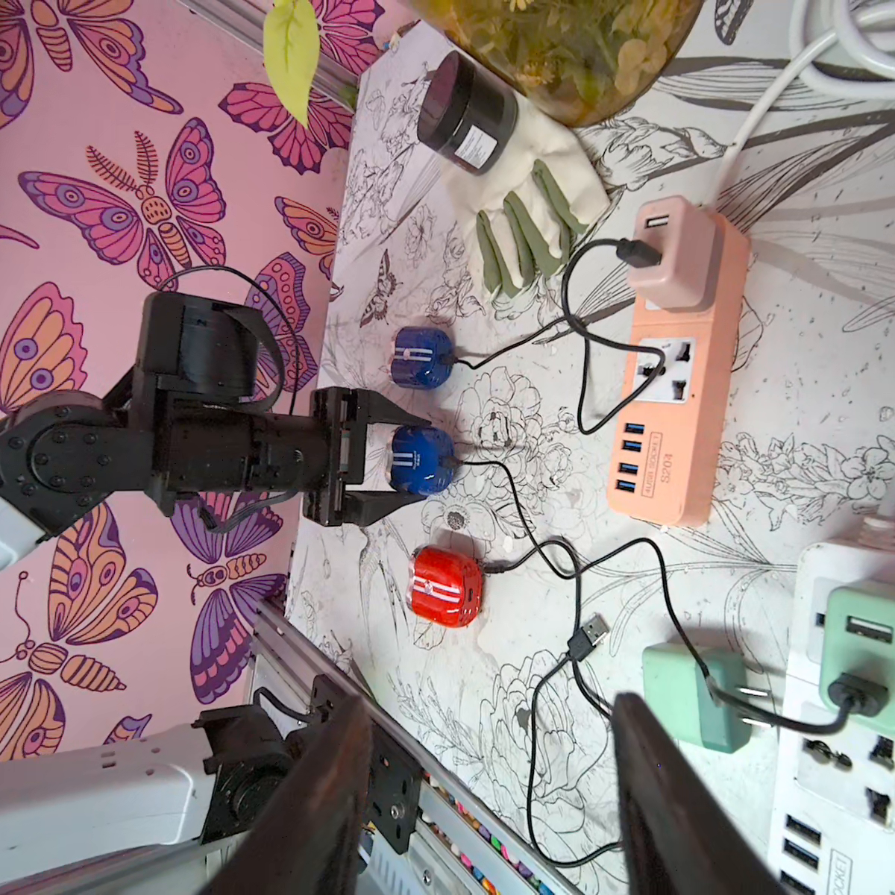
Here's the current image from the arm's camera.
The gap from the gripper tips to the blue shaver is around 13.4 inches.
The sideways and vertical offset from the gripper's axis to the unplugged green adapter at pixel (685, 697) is 3.9 inches right and 5.3 inches down.
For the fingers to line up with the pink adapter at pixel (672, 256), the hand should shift 3.3 inches right.
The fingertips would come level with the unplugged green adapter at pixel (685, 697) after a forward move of 4.4 inches.
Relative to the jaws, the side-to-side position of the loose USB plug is 2.6 inches right.
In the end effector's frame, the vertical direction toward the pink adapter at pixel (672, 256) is up.
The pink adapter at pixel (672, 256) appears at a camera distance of 9.2 inches.
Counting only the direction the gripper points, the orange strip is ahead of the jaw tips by 7.5 inches.
